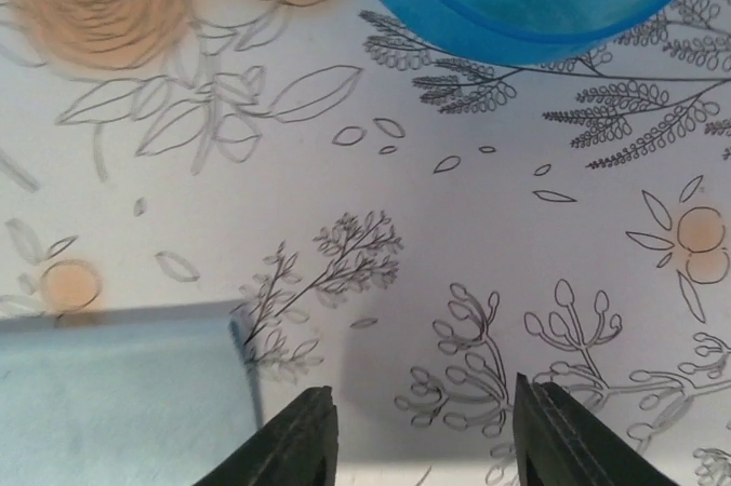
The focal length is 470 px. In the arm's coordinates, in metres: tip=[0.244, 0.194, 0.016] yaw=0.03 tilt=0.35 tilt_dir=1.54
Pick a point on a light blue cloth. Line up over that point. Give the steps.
Light blue cloth: at (109, 408)
Going straight down, the gripper lands at: (434, 394)
Offset right in the picture ≈ -0.074 m
Offset up in the picture ≈ -0.003 m
Picture right, in the arm's axes = (cos(yaw), sin(yaw)) = (cos(0.03), sin(0.03)) = (1.000, 0.030)
Picture up, in the arm's axes = (-sin(yaw), cos(yaw)) = (-0.030, 1.000)
Move = offset right × picture right + offset up × picture up = -0.074 × (1.000, 0.030) + (-0.003) × (-0.030, 1.000) = (-0.074, -0.005) m
Goal = tip + move = (0.244, 0.194) + (-0.074, -0.005) = (0.170, 0.189) m
Distance to move = √((-0.074)² + (-0.005)²) = 0.074 m
Lined up to begin with (within 0.02 m)? 0.074 ≥ 0.02, so no
